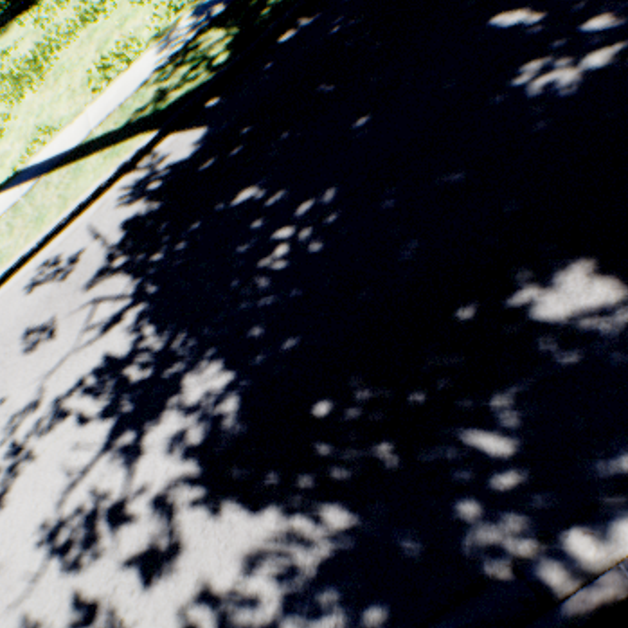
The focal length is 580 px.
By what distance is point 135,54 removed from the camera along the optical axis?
12.7 metres

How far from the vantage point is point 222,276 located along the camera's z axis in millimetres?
6644

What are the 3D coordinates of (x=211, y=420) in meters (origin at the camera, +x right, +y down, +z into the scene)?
(-0.95, 1.04, 5.40)

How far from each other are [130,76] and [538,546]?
1140cm

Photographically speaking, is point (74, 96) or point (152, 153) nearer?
point (152, 153)

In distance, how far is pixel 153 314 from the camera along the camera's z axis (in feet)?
22.9

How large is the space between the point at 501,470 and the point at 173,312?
4.35 meters

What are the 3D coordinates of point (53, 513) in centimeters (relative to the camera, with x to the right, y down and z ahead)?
(-267, 210, 592)

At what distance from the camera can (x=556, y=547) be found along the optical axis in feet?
10.3

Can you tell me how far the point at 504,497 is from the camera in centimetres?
348

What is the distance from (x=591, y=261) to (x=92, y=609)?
4.99 m

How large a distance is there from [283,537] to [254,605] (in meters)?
0.53

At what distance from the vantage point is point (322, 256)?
586 centimetres

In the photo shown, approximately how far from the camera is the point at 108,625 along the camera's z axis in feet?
15.3

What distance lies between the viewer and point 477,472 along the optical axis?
3.68 metres

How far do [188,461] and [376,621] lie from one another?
8.05ft

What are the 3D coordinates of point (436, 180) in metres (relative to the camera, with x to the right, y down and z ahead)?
(1.17, -1.20, 5.57)

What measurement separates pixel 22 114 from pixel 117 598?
13488mm

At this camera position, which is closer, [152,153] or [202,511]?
[202,511]

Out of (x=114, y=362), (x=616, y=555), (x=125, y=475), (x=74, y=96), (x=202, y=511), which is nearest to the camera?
(x=616, y=555)

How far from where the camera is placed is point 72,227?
9.76 metres

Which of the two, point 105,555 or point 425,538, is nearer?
point 425,538

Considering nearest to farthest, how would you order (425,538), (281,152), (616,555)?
(616,555) < (425,538) < (281,152)
